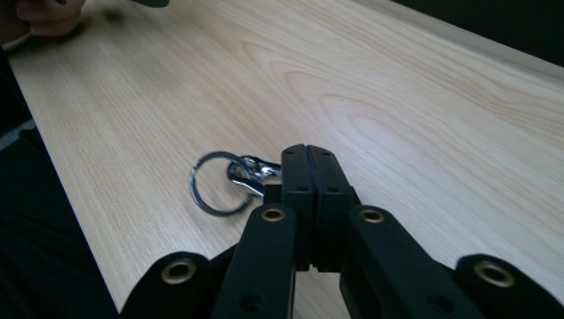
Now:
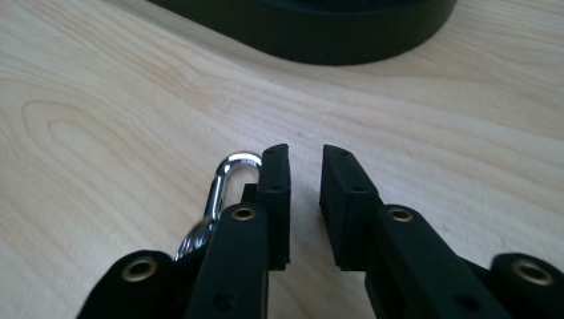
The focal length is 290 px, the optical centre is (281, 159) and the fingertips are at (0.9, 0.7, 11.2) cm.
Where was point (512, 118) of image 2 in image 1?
out of view
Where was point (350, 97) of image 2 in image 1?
out of view
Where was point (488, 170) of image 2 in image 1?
out of view
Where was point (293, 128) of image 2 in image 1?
out of view
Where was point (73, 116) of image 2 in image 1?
[373, 113]
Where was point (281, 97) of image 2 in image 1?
out of view
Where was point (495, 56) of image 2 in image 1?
out of view
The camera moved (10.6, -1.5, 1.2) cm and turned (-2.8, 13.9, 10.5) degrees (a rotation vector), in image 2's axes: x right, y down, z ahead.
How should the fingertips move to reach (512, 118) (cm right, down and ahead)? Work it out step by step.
Same point in image 1: out of view, so can't triangulate
Depth: about 12.8 cm
Right of the camera = (x - centre x) * depth / focal length = (512 - 281) * 12.8 / 290 = 10.2 cm
Down from the camera = (y - centre y) * depth / focal length = (118 - 159) * 12.8 / 290 = -1.8 cm
Offset = (right, down, depth) - fingertips = (10.2, -1.8, 12.8) - (0.9, 0.7, 11.2) = (9.3, -2.5, 1.6) cm
Would the fingertips close on that exact spot? no
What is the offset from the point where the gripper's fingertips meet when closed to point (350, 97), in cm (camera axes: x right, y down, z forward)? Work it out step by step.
Same point in image 1: out of view, so can't triangulate
Depth: about 13.8 cm
Right of the camera = (x - centre x) * depth / focal length = (350 - 281) * 13.8 / 290 = 3.3 cm
Down from the camera = (y - centre y) * depth / focal length = (97 - 159) * 13.8 / 290 = -3.0 cm
Offset = (right, down, depth) - fingertips = (3.3, -3.0, 13.8) - (0.9, 0.7, 11.2) = (2.4, -3.7, 2.6) cm
Would the fingertips close on that exact spot? no
